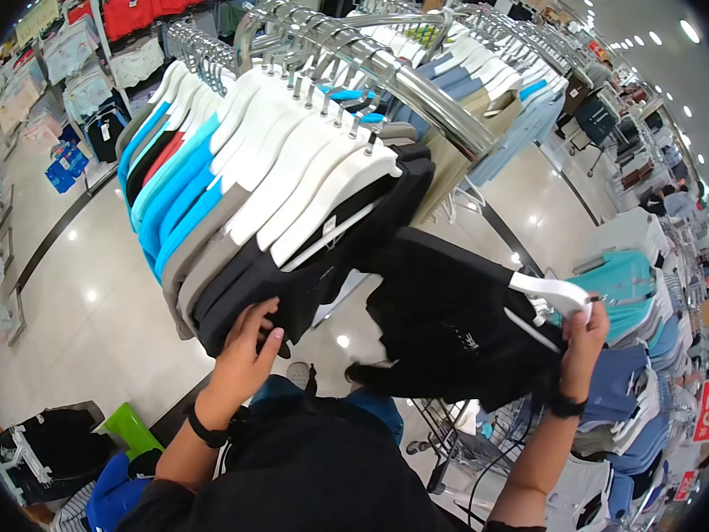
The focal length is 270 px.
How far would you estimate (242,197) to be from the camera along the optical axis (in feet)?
0.880

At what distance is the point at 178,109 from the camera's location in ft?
1.211

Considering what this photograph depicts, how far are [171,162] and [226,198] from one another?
101 mm

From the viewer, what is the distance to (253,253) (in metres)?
0.265

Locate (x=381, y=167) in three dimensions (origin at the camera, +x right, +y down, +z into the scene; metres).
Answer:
(0.027, -0.099, 0.261)

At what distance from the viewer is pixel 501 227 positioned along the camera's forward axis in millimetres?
1870

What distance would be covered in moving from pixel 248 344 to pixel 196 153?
24.3 cm

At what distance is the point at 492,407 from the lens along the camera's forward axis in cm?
56.9

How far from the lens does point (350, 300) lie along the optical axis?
1480 mm

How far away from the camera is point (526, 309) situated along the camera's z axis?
340mm

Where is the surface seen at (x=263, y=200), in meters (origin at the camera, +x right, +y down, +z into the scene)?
(-0.095, -0.068, 0.268)

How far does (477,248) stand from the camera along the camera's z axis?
5.897ft

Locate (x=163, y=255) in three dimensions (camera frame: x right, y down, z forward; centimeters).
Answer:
(-23.1, -1.2, 27.0)

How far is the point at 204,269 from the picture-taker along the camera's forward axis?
261 millimetres
